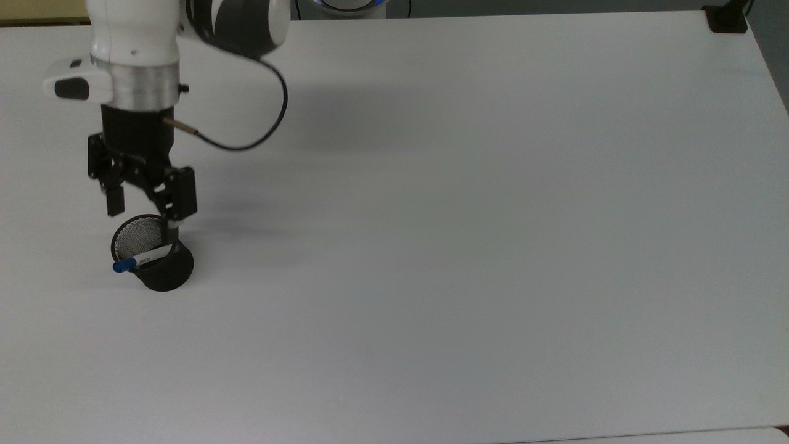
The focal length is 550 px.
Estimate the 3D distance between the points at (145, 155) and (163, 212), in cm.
7.3
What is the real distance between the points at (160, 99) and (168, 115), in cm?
3.1
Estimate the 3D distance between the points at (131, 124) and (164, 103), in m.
0.042
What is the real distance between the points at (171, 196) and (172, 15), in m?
0.197
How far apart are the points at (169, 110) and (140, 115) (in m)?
0.032
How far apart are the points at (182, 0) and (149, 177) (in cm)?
20.0
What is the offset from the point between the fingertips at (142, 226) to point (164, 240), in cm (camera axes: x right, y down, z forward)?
3.9, 1.6, -2.6
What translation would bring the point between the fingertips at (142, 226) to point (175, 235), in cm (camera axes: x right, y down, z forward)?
5.0, 1.0, -2.1
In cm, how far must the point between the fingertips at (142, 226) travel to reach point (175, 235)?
5.5
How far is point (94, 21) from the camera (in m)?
0.542
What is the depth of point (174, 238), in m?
0.673
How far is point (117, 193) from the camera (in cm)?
69.5
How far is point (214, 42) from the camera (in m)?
0.621
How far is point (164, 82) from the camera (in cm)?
58.2
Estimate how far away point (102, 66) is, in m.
0.555
